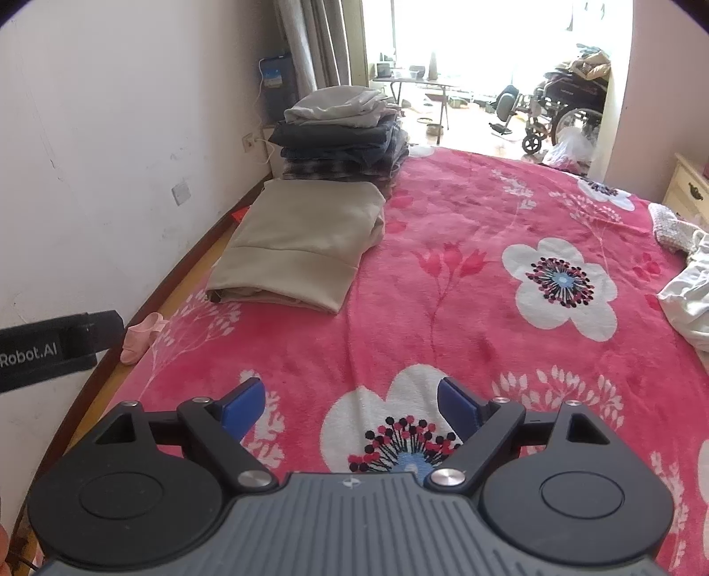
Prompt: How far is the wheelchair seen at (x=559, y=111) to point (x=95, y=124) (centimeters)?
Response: 226.7 cm

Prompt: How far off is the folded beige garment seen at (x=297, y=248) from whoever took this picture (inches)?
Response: 20.9 in

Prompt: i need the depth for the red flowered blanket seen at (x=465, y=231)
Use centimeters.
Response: 54.3 cm

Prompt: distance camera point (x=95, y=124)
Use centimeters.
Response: 67.7 cm

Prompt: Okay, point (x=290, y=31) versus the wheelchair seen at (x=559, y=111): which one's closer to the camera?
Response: point (x=290, y=31)

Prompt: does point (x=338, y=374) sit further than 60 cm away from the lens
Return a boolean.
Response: false

